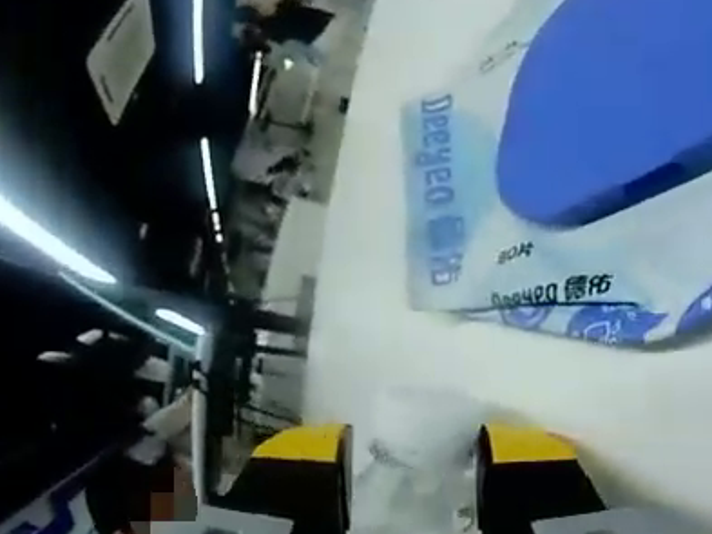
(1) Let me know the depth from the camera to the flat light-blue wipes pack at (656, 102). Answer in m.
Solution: It's about 0.060 metres away.
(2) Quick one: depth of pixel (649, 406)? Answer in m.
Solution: Maybe 0.063 metres.
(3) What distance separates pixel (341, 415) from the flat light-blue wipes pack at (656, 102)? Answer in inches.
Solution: My estimate is 12.4 inches.
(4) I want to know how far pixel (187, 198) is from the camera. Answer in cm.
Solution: About 509.2 centimetres from the camera.
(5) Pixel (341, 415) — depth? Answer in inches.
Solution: 12.4 inches.
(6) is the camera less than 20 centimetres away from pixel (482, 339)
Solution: yes
